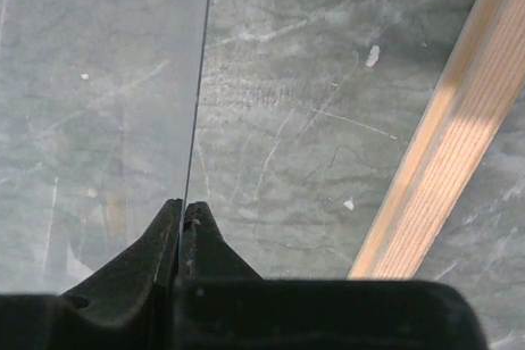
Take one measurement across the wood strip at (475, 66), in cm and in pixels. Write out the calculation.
Actual size ≈ 2.5 cm
Edges: (451, 53), (518, 91)
Apparent size = √((518 - 451)² + (91 - 53)²) = 77 px
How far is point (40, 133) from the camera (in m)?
0.262
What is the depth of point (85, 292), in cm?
8.0
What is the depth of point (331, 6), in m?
0.180
